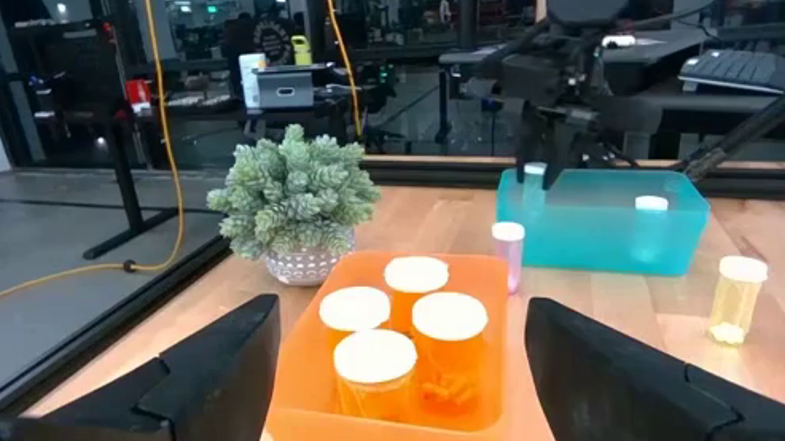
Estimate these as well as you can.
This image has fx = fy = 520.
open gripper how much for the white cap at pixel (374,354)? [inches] Roughly 1.8 in
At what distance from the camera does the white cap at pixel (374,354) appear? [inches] Roughly 11.3 in
